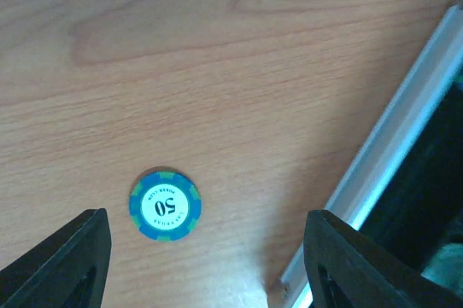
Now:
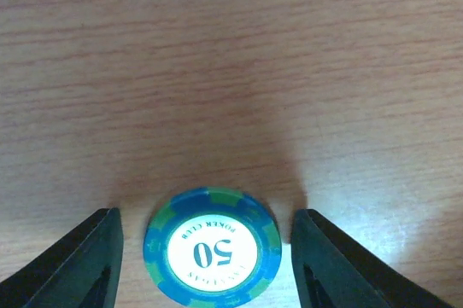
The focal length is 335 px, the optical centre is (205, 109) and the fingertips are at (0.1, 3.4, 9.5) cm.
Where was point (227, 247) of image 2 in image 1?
[172, 202]
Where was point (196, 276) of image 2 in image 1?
[158, 221]
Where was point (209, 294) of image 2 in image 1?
[166, 231]
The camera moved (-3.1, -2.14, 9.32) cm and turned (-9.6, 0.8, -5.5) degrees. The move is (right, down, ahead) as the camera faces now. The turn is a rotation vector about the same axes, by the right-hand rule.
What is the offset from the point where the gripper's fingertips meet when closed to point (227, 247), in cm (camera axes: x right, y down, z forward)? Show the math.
Match in image 1: (172, 202)
Lens distortion: small
With the camera's turn undone = (172, 202) rotated by (9.6, -0.8, 5.5) degrees = (162, 140)
Parallax in y = 140 - 247 = -107 px
Pixels from centre = 140 - 109 = 31 px
Depth = (focal length × move down - pixels from centre × move ahead) / parallax = (335 × (-2.14) - 31 × 9.32) / (-107) = (-716.9 - 288.92) / (-107) = -1005.82 / (-107) = 9.4 cm
Right of the camera = (x - centre x) × depth / focal length = (227 - 205) × 9.4 / 335 = 0.6 cm
Down from the camera = (y - centre y) × depth / focal length = (247 - 109) × 9.4 / 335 = 3.9 cm
Offset = (right, down, depth) - fingertips = (0.6, 3.9, 9.4) - (0.1, 3.4, 9.5) = (0.5, 0.5, -0.1) cm
Between the fingers? yes
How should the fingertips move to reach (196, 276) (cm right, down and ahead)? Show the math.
Match in image 1: (158, 221)
Lens distortion: small
With the camera's turn undone = (158, 221) rotated by (9.6, -0.8, 5.5) degrees = (148, 157)
Parallax in y = 157 - 276 = -119 px
Pixels from centre = 157 - 109 = 48 px
Depth = (focal length × move down - pixels from centre × move ahead) / parallax = (335 × (-2.14) - 48 × 9.32) / (-119) = (-716.9 - 447.36) / (-119) = -1164.26 / (-119) = 9.8 cm
Right of the camera = (x - centre x) × depth / focal length = (196 - 205) × 9.8 / 335 = -0.3 cm
Down from the camera = (y - centre y) × depth / focal length = (276 - 109) × 9.8 / 335 = 4.9 cm
Offset = (right, down, depth) - fingertips = (-0.3, 4.9, 9.8) - (0.1, 3.4, 9.5) = (-0.4, 1.5, 0.3) cm
Between the fingers? maybe
